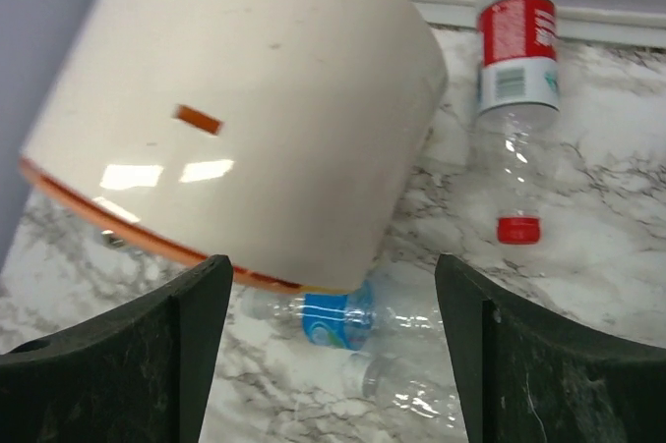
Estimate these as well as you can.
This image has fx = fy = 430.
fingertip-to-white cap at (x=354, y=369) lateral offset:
right by 0.011 meters
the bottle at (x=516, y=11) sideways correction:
right by 0.138 meters
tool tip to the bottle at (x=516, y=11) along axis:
0.243 meters
